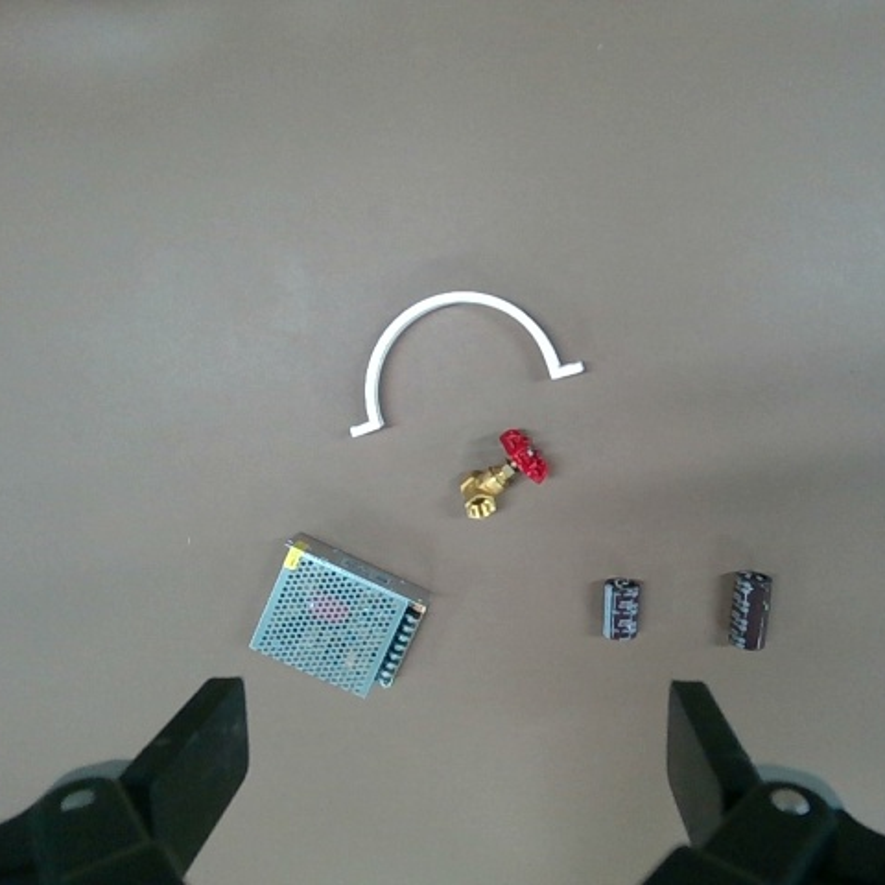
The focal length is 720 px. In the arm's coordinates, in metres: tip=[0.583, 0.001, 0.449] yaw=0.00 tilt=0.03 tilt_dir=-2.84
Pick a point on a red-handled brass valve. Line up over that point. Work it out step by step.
Red-handled brass valve: pixel (482, 487)
Going straight down, the gripper lands at: (506, 474)
Error right in the picture ≈ -0.021 m
Error up in the picture ≈ -0.010 m
Picture right, in the arm's axes = (cos(yaw), sin(yaw)) = (cos(0.00), sin(0.00)) = (1.000, 0.000)
Picture up, in the arm's axes = (-sin(yaw), cos(yaw)) = (0.000, 1.000)
Move = error right × picture right + error up × picture up = -0.021 × (1.000, 0.000) + (-0.010) × (0.000, 1.000) = (-0.021, -0.010) m
Target = tip + move = (0.583, 0.001) + (-0.021, -0.010) = (0.562, -0.009) m
Distance to move = √((-0.021)² + (-0.010)²) = 0.023 m
Lined up before moving (within 0.02 m)? 0.023 ≥ 0.02, so no
